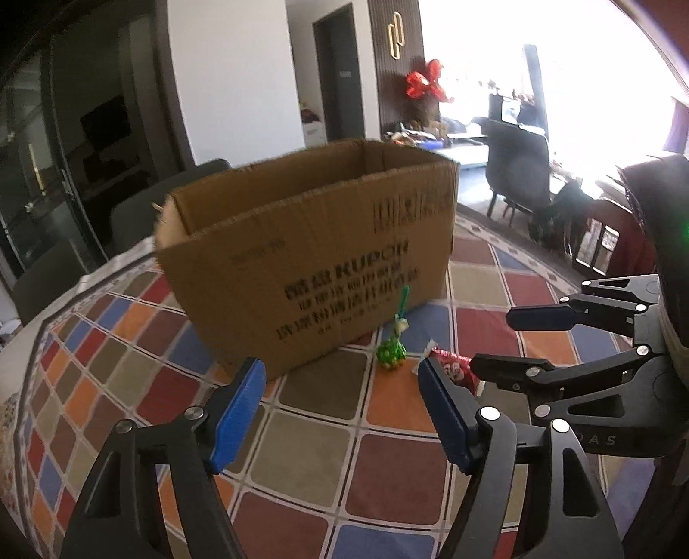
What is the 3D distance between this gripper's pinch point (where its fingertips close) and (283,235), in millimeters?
78

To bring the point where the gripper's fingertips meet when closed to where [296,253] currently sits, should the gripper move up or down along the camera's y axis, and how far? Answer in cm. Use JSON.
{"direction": "up", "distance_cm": 5.9}

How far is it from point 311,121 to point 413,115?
1.45 metres

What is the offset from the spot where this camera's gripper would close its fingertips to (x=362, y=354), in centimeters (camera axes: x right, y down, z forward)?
(2.0, 2.3, 11.0)

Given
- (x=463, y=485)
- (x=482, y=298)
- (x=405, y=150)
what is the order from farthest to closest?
(x=482, y=298)
(x=405, y=150)
(x=463, y=485)

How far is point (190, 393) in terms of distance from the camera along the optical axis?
21.9 centimetres

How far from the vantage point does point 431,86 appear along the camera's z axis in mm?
1929

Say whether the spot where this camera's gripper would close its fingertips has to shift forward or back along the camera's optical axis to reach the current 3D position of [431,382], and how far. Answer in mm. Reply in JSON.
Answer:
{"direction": "back", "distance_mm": 35}

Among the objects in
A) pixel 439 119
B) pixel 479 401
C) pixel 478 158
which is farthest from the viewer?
pixel 478 158

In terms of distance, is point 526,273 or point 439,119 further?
point 439,119

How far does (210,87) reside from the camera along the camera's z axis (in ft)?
2.82

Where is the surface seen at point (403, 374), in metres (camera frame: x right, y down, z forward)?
(0.055, 0.072, 0.221)

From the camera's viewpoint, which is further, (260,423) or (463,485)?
(260,423)

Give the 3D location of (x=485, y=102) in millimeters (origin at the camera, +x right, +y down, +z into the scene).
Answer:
(1916, -2523, 2447)

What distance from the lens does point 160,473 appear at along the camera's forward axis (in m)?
0.15

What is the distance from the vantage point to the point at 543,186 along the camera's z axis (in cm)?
92.6

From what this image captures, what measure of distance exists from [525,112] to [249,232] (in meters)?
4.41

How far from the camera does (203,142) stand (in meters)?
1.01

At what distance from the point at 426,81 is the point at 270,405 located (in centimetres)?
293.1

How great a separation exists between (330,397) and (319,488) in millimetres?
80

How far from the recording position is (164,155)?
1.06 meters

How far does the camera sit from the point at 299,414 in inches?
7.92

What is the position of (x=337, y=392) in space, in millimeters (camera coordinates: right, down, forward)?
(-3, 85, 214)

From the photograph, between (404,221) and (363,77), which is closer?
(404,221)

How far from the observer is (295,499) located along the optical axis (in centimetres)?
14.8

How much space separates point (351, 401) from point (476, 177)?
10.428ft

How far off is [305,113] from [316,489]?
12.937ft
